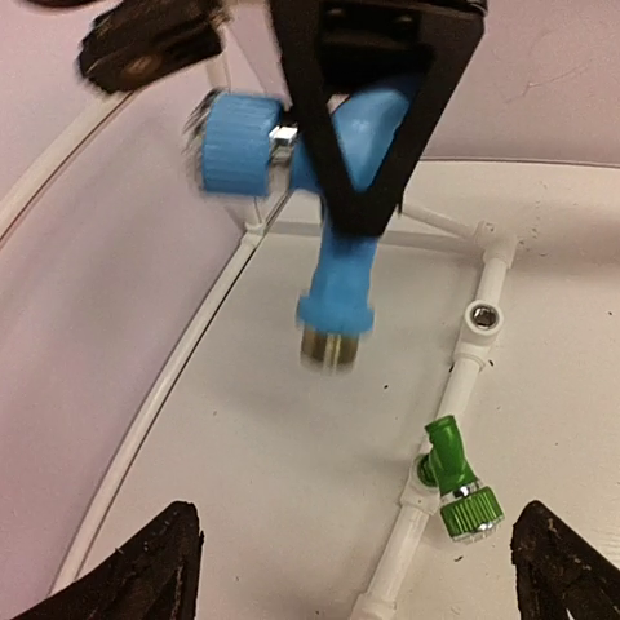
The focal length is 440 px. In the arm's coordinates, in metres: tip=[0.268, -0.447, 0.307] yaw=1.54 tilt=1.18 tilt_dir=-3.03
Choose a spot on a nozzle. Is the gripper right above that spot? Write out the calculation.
Nozzle: pixel (470, 509)
Spot straight below the gripper: (484, 583)
Gap right in the picture: about 0.007 m, ignoring height (the point only appears left of the landing spot because of the viewpoint)
Gap up in the picture: about 0.042 m
Picture right, in the arm's axes = (cos(yaw), sin(yaw)) = (cos(1.54), sin(1.54)) = (0.031, 1.000)
Picture up, in the arm's axes = (-sin(yaw), cos(yaw)) = (-1.000, 0.031)
Move = gap right * picture right + gap up * picture up = 0.007 * (0.031, 1.000) + 0.042 * (-1.000, 0.031) = (-0.042, 0.008) m
Target = tip + move = (0.268, -0.447) + (-0.042, 0.008) = (0.226, -0.439) m
Distance to move = sqrt((-0.042)^2 + 0.008^2) = 0.043 m
Lined up (within 0.02 m)? 0.043 >= 0.02, so no
